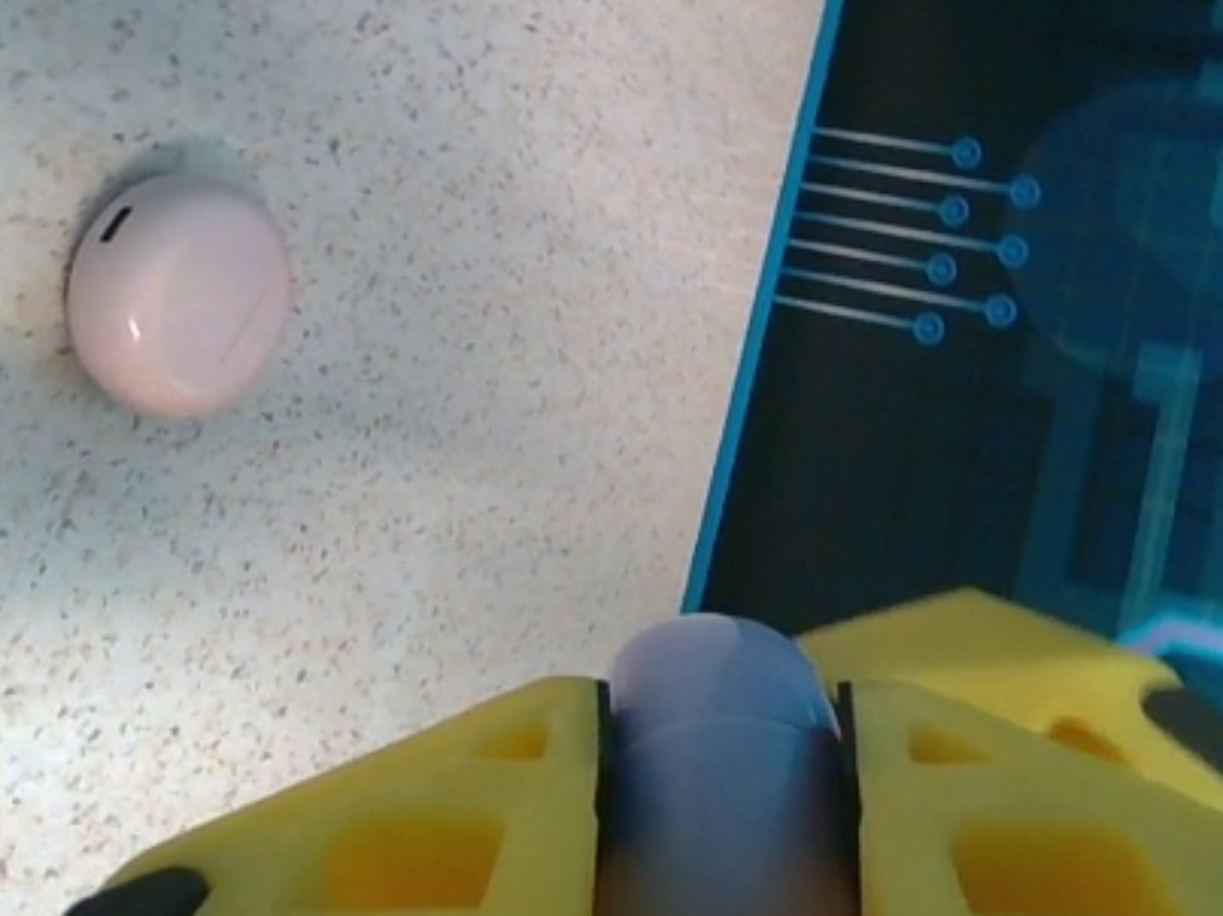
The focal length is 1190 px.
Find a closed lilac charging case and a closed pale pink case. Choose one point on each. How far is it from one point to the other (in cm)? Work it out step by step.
Closed lilac charging case: at (720, 862), depth: about 7.0 cm
Closed pale pink case: at (177, 292), depth: about 22.6 cm
Offset across the image: about 11.0 cm
Depth offset = 22.6 - 7.0 = 15.6 cm
Straight-line distance = sqrt(offset across the image^2 + depth offset^2) = sqrt(11.0^2 + 15.6^2) = 19.1 cm
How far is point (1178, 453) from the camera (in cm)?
65.1
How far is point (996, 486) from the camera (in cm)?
67.4
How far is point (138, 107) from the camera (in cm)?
23.2
